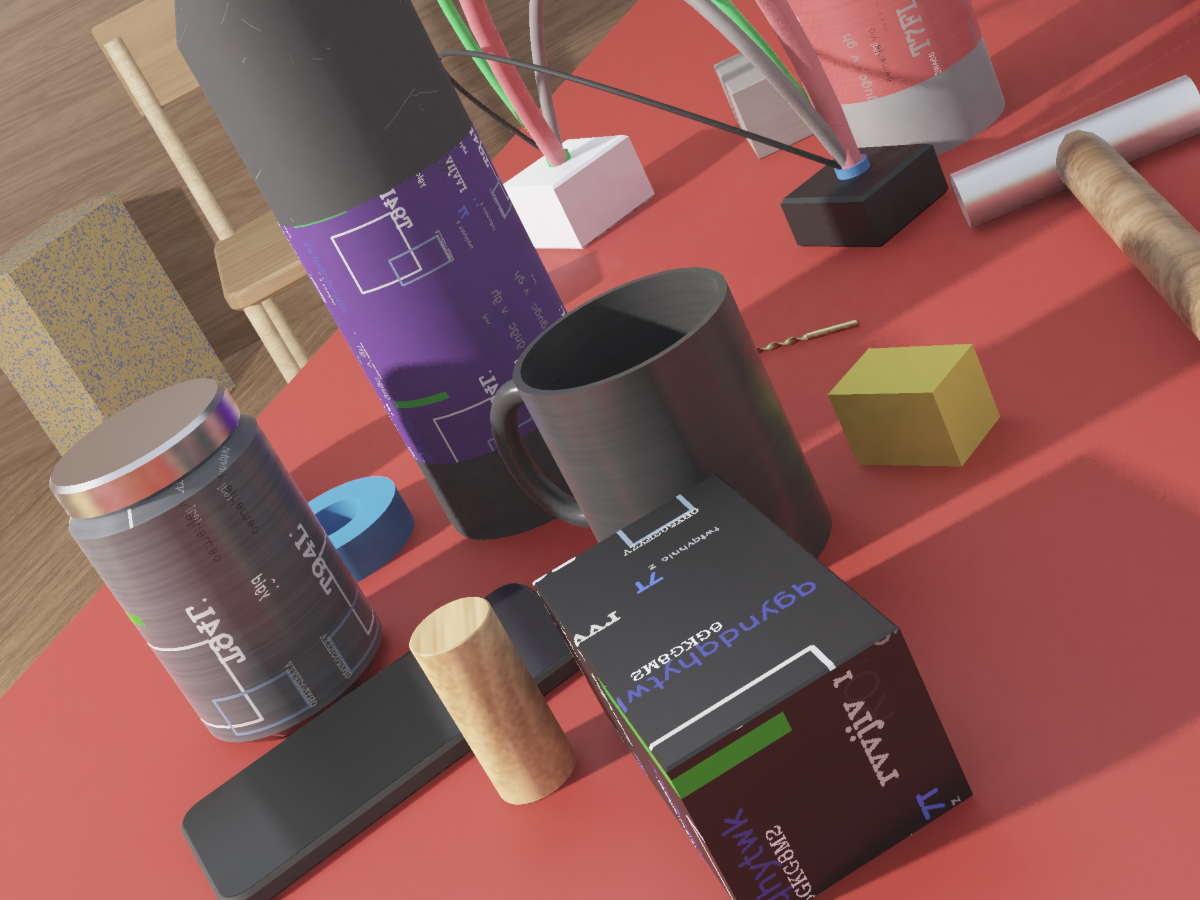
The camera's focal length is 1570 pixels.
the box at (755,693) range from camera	39.4 centimeters
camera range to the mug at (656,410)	50.4 centimeters
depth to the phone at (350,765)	54.9 centimeters
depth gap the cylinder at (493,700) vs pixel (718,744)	9.5 centimeters
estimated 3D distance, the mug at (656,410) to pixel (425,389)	15.7 centimeters
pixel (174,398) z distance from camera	59.4 centimeters
